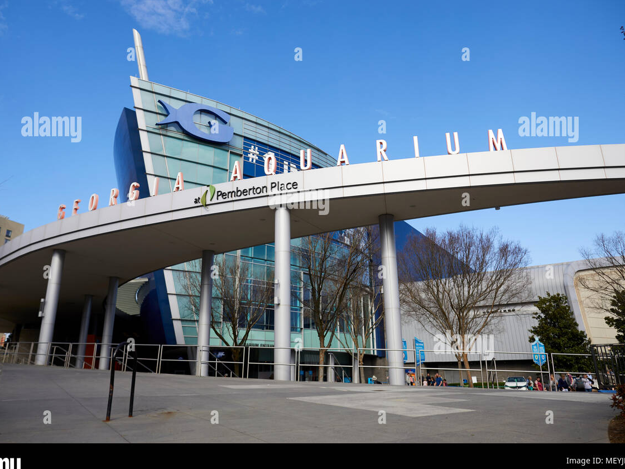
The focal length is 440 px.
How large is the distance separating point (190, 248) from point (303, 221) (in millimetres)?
7639

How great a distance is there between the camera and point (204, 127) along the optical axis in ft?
140

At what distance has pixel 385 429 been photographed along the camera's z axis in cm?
545

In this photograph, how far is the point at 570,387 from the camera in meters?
24.1

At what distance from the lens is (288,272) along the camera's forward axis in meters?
17.4

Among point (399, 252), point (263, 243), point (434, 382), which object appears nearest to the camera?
point (263, 243)

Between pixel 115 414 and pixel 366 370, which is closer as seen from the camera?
pixel 115 414

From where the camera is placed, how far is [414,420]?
6188 millimetres

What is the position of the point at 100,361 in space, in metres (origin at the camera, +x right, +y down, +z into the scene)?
(-13.76, 8.24, 28.25)

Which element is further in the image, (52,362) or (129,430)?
(52,362)

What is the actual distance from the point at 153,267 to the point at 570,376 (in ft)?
86.3

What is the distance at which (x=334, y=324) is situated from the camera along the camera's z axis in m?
30.2

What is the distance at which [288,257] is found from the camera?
17.8 m

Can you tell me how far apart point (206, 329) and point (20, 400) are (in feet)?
51.5

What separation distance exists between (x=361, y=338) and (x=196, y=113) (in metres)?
26.3

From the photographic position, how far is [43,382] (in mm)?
11303

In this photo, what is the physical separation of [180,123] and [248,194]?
26.1m

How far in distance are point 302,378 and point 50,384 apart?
31451mm

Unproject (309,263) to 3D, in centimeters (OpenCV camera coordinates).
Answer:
(-17, 177, 2727)

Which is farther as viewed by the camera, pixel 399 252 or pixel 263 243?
pixel 399 252

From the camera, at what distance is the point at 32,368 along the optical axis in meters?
18.0

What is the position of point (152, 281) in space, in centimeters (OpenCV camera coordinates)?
(-1364, 395, 3696)

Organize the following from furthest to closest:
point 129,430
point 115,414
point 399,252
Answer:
point 399,252
point 115,414
point 129,430
